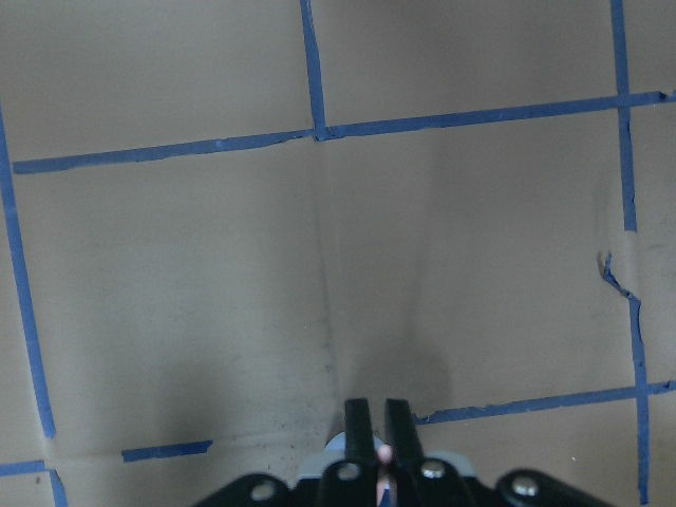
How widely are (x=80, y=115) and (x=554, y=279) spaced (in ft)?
1.287

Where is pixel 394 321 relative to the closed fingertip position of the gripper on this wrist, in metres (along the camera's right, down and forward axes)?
(0.030, -0.003, 0.233)

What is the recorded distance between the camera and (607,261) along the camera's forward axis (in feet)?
1.290

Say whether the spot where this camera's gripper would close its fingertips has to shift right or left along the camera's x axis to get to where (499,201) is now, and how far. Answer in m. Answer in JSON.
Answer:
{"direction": "right", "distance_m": 0.112}

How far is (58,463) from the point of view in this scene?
395 millimetres

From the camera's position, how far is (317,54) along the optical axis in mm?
375

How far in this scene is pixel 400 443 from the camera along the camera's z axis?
0.129 meters

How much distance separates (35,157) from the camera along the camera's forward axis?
1.226 feet

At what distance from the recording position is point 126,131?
374 millimetres

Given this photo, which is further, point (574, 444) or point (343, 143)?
point (574, 444)

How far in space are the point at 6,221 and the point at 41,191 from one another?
3.6 cm

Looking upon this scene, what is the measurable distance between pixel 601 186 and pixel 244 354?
0.316m

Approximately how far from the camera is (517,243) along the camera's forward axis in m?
0.391

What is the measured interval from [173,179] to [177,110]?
2.07 inches

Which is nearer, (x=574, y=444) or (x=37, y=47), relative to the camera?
(x=37, y=47)

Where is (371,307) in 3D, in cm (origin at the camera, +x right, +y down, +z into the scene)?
(2.2, 4.6, 39.1)

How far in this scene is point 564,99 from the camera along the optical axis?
384 millimetres

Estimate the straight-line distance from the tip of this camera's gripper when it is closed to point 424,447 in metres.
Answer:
0.269

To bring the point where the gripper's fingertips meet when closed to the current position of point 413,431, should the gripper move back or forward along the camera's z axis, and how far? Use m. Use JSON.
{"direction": "back", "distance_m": 0.021}

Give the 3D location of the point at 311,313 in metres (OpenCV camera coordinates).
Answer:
(-0.027, 0.050, 0.390)

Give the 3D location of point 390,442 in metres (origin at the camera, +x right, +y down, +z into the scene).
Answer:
(0.013, 0.053, 0.135)

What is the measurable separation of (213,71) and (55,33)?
12.2 cm

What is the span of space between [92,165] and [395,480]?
0.347m

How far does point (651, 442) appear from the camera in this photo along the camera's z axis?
40.8 cm
